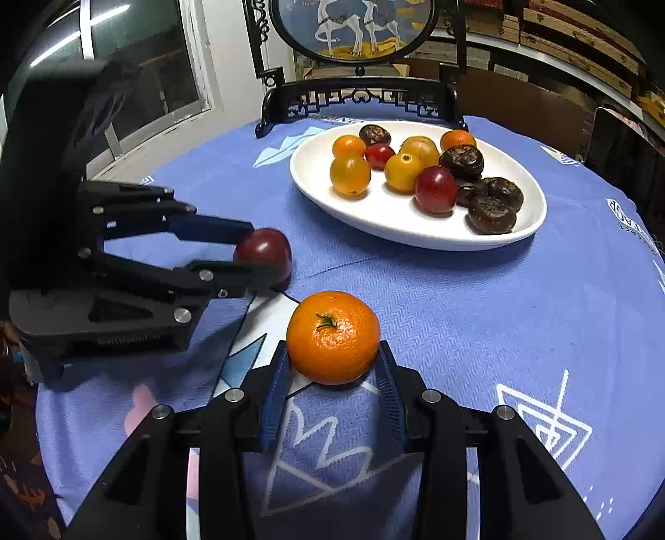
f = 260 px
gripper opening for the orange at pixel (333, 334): 1.6 in
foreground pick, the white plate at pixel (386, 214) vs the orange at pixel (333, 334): the orange
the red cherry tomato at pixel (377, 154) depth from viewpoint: 9.3 in
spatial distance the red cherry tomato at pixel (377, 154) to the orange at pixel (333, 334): 8.1 in
